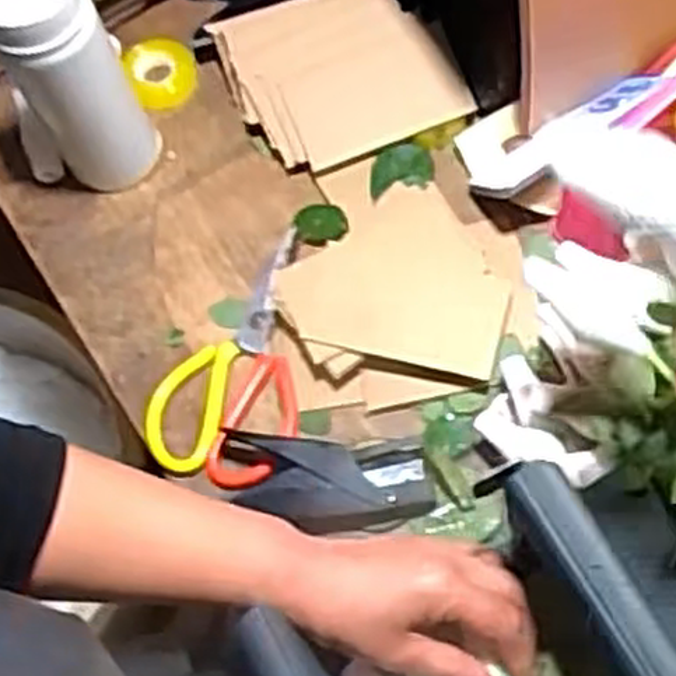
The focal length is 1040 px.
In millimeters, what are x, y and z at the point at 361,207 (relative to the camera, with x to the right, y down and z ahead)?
(20, -100, 824)

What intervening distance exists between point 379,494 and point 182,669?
201mm

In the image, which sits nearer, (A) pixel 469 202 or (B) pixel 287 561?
(B) pixel 287 561

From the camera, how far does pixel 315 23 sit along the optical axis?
34.89 inches

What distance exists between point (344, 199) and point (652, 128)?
0.24 metres

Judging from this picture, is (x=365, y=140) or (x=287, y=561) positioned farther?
(x=365, y=140)

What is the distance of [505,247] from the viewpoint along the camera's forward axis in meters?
0.80

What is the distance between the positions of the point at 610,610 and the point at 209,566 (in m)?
0.21

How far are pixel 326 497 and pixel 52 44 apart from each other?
348 millimetres

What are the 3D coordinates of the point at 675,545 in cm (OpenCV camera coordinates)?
(19.7, 12.1, 57.9)

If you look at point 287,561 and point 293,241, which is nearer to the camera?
point 287,561

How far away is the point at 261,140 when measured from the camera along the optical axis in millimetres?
873

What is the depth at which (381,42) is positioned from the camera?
33.97 inches

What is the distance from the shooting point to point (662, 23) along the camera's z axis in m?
0.84

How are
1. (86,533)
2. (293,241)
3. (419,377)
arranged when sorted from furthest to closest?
(293,241), (419,377), (86,533)

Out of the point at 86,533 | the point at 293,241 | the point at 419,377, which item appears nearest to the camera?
the point at 86,533

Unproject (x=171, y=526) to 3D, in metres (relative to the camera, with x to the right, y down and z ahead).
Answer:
(-0.085, 0.098, 0.543)

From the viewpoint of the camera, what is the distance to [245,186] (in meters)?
0.86

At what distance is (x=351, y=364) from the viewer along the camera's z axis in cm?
75.6

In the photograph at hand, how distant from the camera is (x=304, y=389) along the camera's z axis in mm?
768

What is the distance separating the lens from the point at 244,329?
797 mm

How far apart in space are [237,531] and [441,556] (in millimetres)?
111

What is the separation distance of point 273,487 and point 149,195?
0.957 ft
